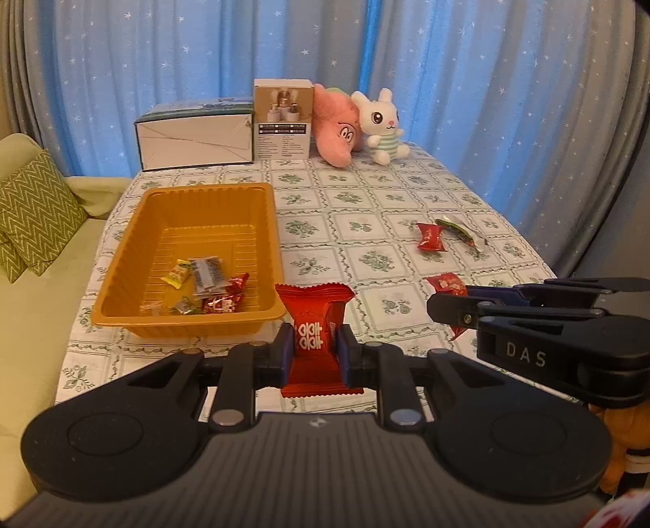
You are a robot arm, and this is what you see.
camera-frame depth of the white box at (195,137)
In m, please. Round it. 0.61 metres from the camera.
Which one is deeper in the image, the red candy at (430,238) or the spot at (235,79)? The spot at (235,79), I'd say.
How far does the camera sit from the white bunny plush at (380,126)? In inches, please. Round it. I'd say 26 inches.
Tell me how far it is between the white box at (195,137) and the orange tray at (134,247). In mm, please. Somewhere around 353 millimetres.
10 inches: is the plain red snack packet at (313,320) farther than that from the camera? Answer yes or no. No
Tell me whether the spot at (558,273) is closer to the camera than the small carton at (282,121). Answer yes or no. No
